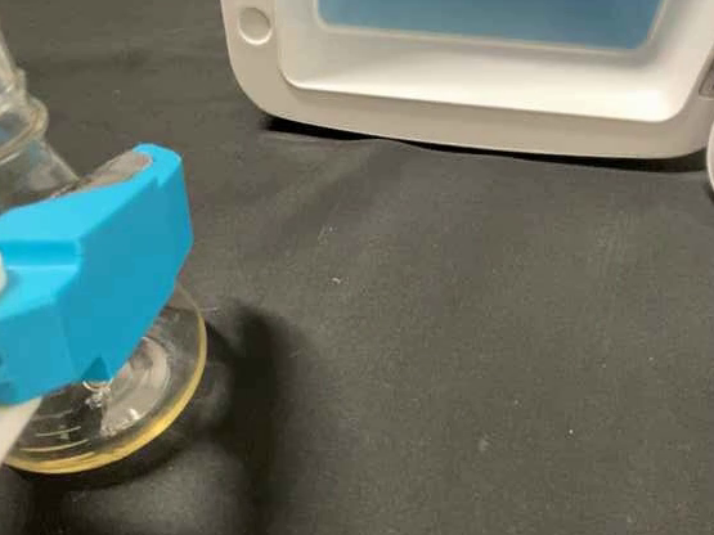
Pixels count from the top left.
Judging by eye, the incubator at [467, 94] is 0.315m from the camera.
Pixel [492, 261] has a depth from the camera of 0.264m.
In this image, the depth of pixel [431, 286] is roughly 0.252m.
